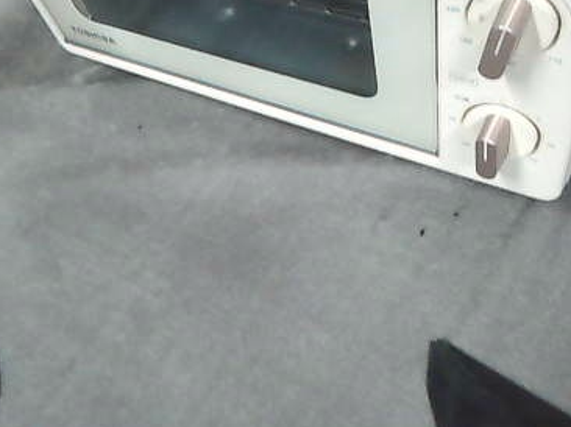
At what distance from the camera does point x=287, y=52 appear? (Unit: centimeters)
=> 40.7 centimeters
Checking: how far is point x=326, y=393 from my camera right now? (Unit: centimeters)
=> 38.8 centimeters
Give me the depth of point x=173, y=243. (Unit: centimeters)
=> 45.4 centimeters
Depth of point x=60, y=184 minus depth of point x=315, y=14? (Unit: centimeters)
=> 13.0 centimeters
